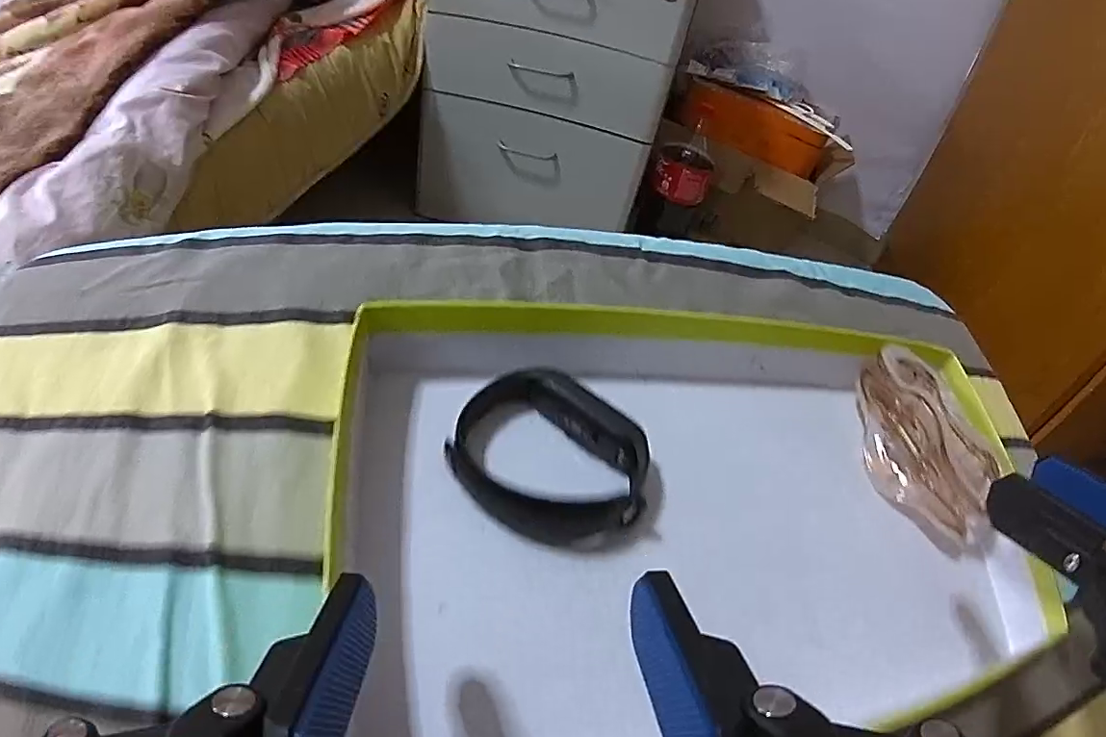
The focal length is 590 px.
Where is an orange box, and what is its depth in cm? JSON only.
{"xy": [752, 124], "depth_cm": 92.1}
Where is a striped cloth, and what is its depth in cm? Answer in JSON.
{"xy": [105, 542], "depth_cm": 16.2}
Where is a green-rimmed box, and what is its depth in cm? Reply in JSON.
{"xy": [501, 698], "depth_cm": 15.5}
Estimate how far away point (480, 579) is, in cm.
17.4
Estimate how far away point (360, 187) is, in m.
1.079
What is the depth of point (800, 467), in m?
0.215
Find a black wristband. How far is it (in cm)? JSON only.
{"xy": [559, 398], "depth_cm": 19.7}
